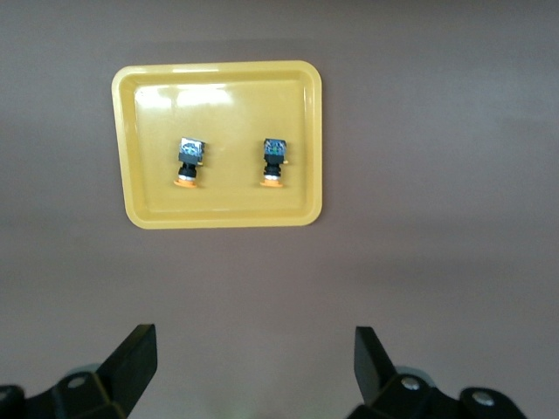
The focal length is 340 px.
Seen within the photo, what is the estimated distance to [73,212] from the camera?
0.61 metres

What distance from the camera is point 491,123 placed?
0.56 meters

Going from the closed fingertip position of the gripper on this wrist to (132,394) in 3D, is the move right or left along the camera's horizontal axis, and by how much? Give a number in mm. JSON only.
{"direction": "left", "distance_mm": 45}

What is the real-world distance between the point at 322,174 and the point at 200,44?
0.29 m

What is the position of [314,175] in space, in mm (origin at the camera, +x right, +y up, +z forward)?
(55, 59, 567)

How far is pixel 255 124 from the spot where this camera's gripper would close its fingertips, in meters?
0.46

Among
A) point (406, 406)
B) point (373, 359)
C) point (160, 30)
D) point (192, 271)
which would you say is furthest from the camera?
point (192, 271)

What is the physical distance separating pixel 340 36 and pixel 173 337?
0.62m

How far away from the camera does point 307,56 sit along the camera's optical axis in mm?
550

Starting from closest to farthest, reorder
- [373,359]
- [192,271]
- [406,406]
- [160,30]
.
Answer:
[406,406] < [373,359] < [160,30] < [192,271]

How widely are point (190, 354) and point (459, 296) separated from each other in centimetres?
52.6

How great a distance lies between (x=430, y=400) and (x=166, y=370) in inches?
26.84

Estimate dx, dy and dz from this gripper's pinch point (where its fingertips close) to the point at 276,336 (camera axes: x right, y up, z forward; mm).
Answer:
(1, -182, 485)

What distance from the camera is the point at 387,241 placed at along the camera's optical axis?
1.997 feet

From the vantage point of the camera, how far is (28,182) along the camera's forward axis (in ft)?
1.96

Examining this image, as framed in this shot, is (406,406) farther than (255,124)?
No

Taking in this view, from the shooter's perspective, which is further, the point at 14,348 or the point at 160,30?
the point at 14,348

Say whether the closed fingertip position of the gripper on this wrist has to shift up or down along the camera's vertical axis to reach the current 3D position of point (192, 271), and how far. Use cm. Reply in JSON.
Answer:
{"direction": "down", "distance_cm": 5.3}

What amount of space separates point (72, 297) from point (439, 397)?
70.5cm

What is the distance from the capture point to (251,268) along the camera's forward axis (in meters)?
0.62

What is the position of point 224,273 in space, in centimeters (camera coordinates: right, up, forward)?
(-10.7, -11.6, 62.5)

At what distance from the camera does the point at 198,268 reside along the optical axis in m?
0.62

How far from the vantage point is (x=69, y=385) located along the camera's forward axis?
0.338ft

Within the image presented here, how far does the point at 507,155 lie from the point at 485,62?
161 mm

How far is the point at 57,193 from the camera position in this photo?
600 millimetres

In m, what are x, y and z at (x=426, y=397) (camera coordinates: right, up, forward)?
(0.043, -0.055, 0.099)

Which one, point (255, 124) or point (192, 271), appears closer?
point (255, 124)
